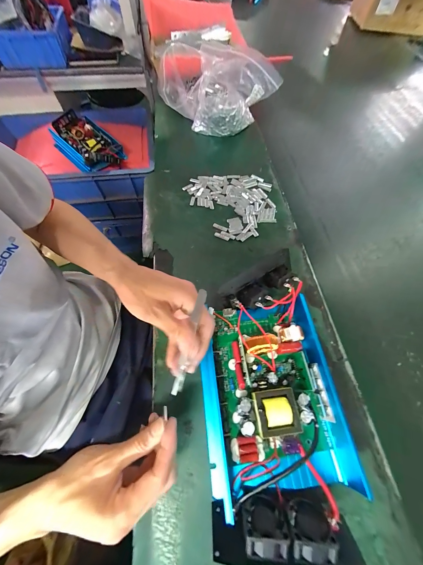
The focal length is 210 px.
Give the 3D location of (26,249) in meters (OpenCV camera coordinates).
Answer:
(-0.218, -0.039, 0.246)

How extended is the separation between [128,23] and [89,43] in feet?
0.60

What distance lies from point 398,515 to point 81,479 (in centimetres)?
33.5

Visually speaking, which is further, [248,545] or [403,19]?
[403,19]

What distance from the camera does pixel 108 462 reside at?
193 millimetres

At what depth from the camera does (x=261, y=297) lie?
315 mm

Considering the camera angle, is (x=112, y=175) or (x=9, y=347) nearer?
(x=9, y=347)

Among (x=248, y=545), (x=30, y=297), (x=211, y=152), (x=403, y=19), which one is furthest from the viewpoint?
(x=403, y=19)

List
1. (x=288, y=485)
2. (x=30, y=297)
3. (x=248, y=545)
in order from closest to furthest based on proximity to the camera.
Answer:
(x=248, y=545)
(x=288, y=485)
(x=30, y=297)

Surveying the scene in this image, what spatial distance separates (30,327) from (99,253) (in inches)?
5.37

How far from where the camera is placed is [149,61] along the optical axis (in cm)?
66.9

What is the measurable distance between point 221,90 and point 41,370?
680mm

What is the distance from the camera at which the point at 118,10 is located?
0.68 m

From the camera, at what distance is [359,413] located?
0.28m

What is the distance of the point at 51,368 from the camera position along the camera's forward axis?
31.8 cm

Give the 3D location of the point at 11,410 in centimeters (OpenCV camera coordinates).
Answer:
(-28.5, 18.2, 29.6)

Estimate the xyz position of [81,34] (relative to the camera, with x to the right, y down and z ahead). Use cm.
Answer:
(-42.0, -80.0, 67.2)

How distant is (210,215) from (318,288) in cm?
24.9

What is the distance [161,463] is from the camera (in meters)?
0.19

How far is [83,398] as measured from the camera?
37.4 centimetres

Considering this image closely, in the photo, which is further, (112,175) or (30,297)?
(112,175)

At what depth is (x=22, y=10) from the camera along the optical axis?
0.56 m

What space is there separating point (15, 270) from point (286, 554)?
39.3 centimetres
